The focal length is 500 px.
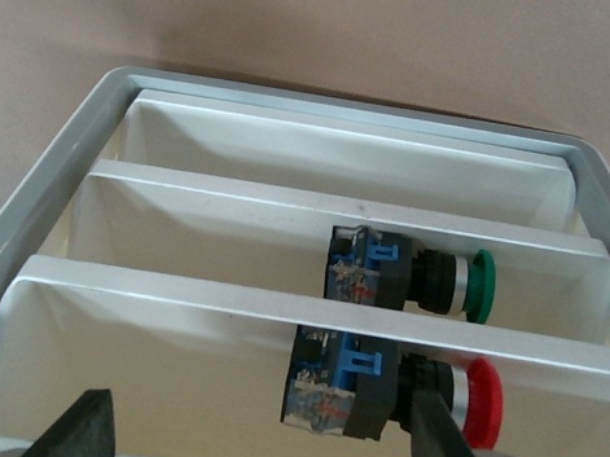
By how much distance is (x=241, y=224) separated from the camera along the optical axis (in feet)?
0.823

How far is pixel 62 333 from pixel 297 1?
198 millimetres

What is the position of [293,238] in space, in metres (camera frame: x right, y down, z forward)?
(-0.006, 0.005, 0.256)

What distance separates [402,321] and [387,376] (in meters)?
0.021

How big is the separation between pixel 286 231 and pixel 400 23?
4.92 inches

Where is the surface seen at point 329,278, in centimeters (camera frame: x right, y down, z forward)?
(1.2, 2.4, 24.0)

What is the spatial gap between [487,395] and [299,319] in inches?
2.87

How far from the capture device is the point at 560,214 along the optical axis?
11.29 inches

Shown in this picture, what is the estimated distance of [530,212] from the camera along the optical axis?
0.997 ft

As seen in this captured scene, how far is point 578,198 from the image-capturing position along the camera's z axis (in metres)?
0.276

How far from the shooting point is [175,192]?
240 mm

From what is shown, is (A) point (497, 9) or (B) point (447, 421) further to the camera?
(A) point (497, 9)

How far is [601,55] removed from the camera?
0.857 ft

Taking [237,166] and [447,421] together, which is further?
[237,166]

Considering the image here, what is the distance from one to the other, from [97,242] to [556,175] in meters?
0.250

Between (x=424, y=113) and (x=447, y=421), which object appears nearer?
(x=447, y=421)

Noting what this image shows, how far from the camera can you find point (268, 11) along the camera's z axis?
0.884ft

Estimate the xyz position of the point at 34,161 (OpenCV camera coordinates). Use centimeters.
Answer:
(-20.2, -5.0, 36.8)

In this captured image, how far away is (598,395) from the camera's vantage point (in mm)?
194

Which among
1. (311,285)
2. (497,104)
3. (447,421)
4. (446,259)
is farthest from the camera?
(497,104)

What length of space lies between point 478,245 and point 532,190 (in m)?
0.081

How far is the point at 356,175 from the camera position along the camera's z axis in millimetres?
302

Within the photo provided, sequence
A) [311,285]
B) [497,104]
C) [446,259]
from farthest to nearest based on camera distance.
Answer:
[497,104]
[311,285]
[446,259]
